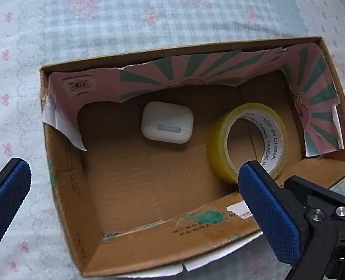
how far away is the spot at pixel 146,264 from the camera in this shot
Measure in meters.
It's about 0.177 m away.

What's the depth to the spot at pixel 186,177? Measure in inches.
It's 11.4 in away.

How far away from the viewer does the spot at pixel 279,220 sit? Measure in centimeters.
Somewhere near 8.5 cm.

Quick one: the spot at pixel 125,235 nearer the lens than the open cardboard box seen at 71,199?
no

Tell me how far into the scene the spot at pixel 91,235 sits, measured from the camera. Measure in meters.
0.209 m or so.

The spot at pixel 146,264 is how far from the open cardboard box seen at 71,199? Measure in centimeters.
That's roughly 7.9 cm.

